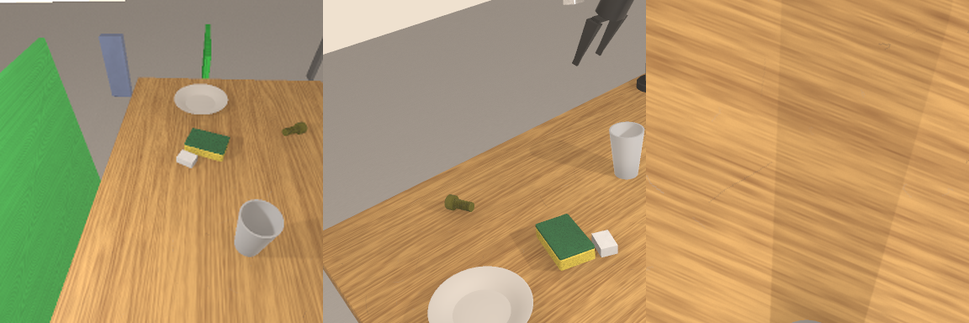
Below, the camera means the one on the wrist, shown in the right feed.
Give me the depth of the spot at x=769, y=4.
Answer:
In camera coordinates, the spot at x=769, y=4 has a depth of 0.328 metres.
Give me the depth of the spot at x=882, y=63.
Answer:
In camera coordinates, the spot at x=882, y=63 has a depth of 0.314 metres.
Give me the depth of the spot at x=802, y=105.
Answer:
In camera coordinates, the spot at x=802, y=105 has a depth of 0.328 metres.
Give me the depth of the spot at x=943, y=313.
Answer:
In camera coordinates, the spot at x=943, y=313 has a depth of 0.319 metres.
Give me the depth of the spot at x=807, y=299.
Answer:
In camera coordinates, the spot at x=807, y=299 has a depth of 0.339 metres.
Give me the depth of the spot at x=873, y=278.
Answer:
In camera coordinates, the spot at x=873, y=278 has a depth of 0.328 metres.
